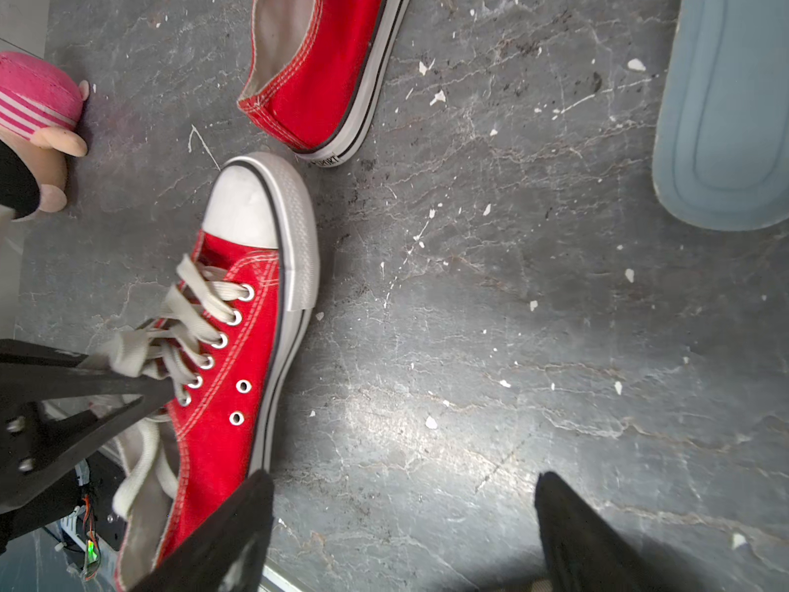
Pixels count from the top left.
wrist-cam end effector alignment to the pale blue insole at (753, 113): right by 0.17 m and up by 0.09 m
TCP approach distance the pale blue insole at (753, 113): 0.12 m
